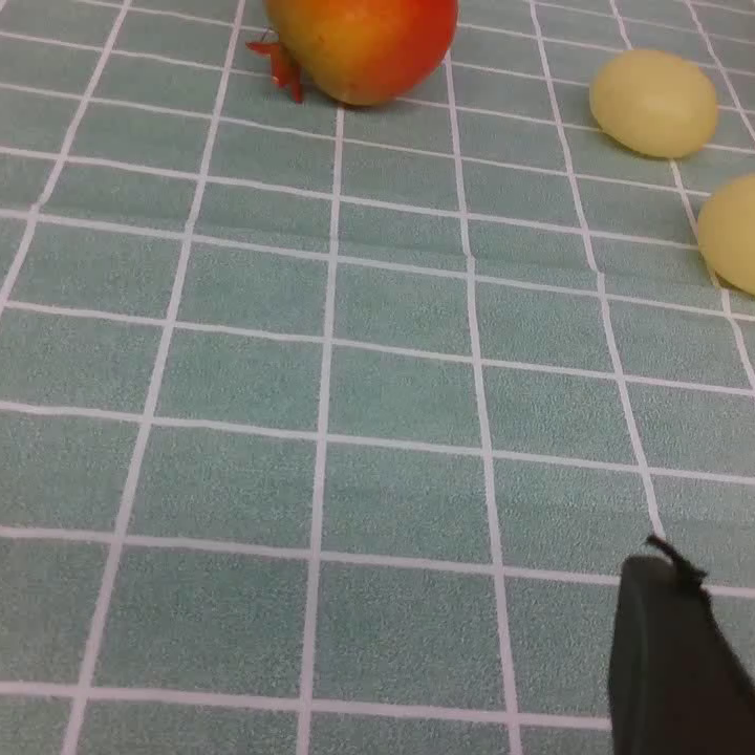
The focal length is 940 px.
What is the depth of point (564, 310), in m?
0.328
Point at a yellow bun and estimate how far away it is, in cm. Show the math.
Pixel: (654, 98)
Opposite edges: (590, 87), (716, 119)
Span in the image = sqrt((716 - 590)^2 + (119 - 87)^2) = 130 px
Physical span ≈ 5.4 cm
Depth = focal length * physical span / span in the image = 940 * 5.4 / 130 = 39.0 cm
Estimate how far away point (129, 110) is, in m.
0.359
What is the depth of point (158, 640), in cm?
21.7
